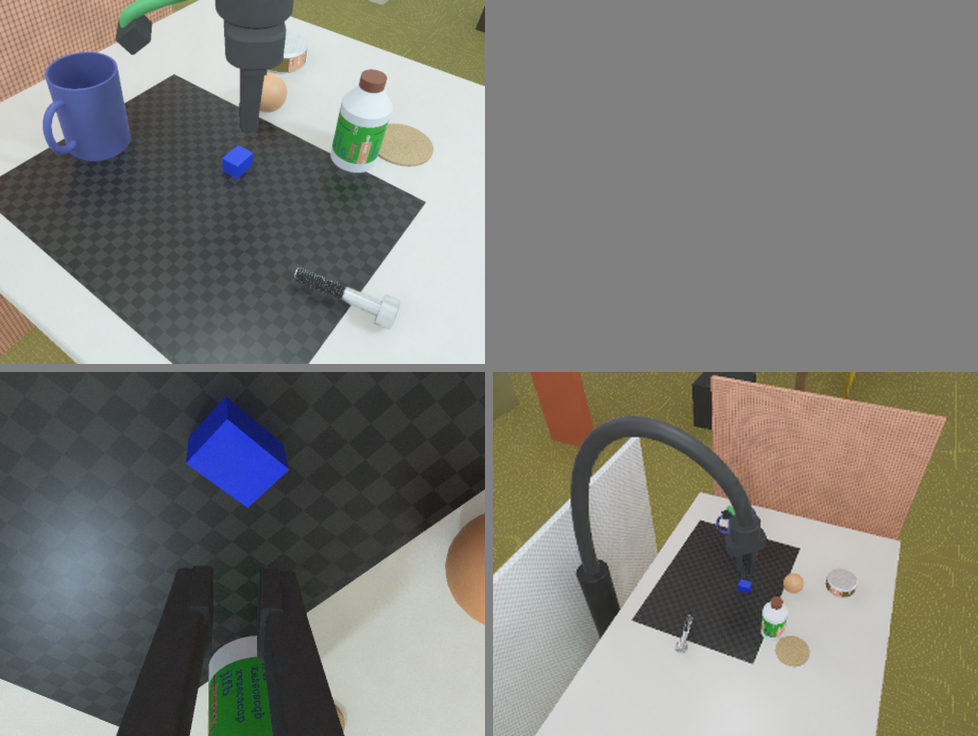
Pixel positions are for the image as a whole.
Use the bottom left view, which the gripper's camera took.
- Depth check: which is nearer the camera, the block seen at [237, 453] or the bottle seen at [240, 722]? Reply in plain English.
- Between the bottle seen at [240, 722] and the block seen at [237, 453], the nearer to the camera turns out to be the block.
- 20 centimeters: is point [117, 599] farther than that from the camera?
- Yes
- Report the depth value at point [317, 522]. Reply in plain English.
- Point [317, 522] is at a depth of 23.4 centimeters.
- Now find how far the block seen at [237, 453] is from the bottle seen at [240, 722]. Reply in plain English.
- Between the bottle seen at [240, 722] and the block seen at [237, 453], the distance is 13.8 centimeters.
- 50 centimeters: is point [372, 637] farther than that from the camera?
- No
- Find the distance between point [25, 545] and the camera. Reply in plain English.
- From the lens, point [25, 545] is about 23.4 centimeters away.
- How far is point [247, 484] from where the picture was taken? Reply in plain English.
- The estimated depth of point [247, 484] from the camera is 19.3 centimeters.
